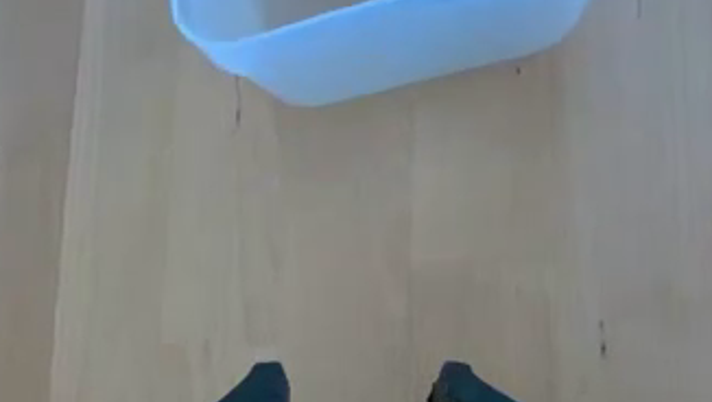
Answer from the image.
Pixel [282, 302] is at a depth of 9.8 in.
distance from pixel [634, 31] to pixel [18, 339] is roughly 9.9 in
From the viewpoint of this photo, pixel [505, 110] is 9.9 in away.
The camera is separated from pixel [127, 311] by 10.2 in.
Measured from the camera, pixel [634, 31] is 9.8 in away.
The estimated depth of pixel [125, 110] from the camera is 11.2 in.
Pixel [18, 339] lies at roughly 10.5 in from the camera.
